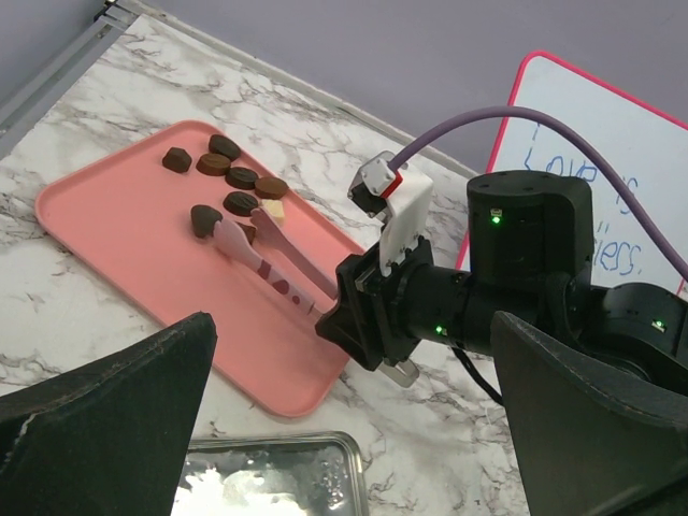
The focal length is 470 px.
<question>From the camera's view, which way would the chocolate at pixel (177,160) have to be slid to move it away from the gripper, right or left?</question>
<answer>left</answer>
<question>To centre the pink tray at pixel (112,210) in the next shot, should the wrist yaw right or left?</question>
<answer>left</answer>
